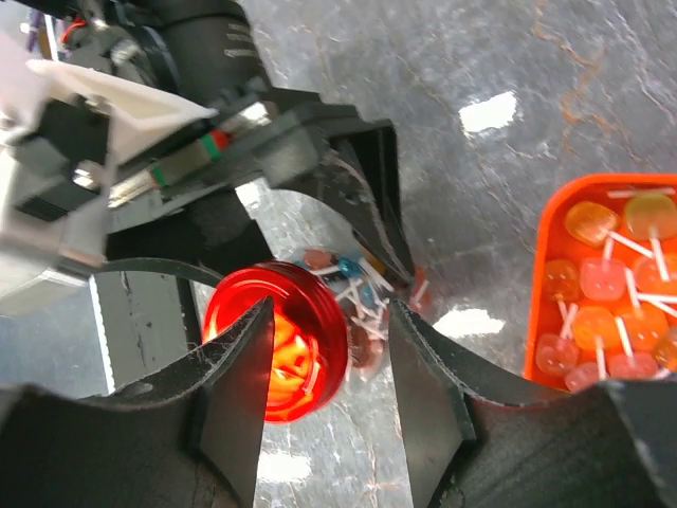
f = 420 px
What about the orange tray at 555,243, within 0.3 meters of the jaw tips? yes
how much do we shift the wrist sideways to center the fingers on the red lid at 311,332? 0.007 meters left
